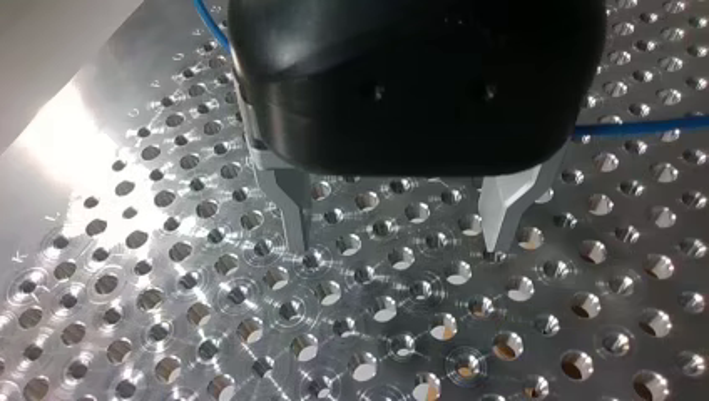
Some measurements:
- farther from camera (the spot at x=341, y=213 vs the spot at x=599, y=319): the spot at x=341, y=213
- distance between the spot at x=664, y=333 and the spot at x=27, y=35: 350 millimetres
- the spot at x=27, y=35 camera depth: 297 millimetres
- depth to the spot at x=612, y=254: 169 millimetres
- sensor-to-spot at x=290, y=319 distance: 171 millimetres
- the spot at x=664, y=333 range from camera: 153 millimetres
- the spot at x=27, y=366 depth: 174 millimetres
